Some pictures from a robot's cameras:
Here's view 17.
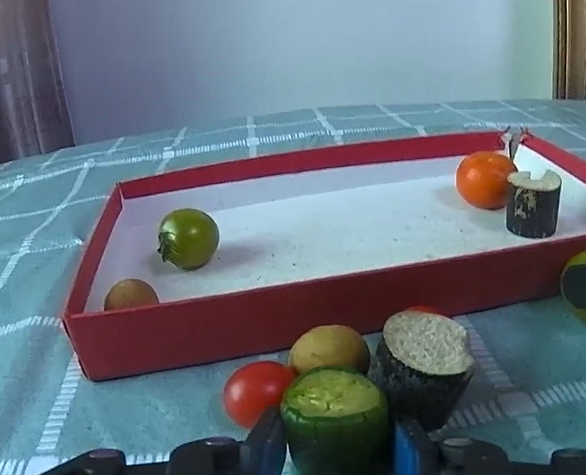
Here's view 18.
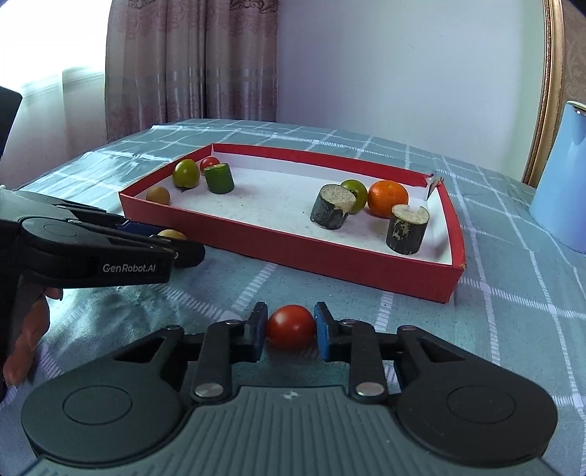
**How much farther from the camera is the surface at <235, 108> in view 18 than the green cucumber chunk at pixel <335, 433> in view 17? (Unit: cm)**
109.6 cm

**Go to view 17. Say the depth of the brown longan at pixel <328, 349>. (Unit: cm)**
~18.9 cm

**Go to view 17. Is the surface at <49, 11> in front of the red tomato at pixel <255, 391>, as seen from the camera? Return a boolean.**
false

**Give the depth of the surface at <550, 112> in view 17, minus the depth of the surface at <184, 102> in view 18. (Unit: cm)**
-25.8 cm

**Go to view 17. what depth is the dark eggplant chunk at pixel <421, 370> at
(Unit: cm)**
~15.8 cm

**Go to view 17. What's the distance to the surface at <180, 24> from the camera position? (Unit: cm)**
~121.5 cm

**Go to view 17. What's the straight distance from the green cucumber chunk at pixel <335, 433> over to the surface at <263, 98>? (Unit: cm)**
~119.9 cm

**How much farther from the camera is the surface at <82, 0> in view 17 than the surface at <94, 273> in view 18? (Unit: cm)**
111.8 cm

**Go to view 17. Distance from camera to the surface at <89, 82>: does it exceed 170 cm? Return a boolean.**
false

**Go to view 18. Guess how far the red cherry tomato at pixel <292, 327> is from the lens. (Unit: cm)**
~12.7 cm

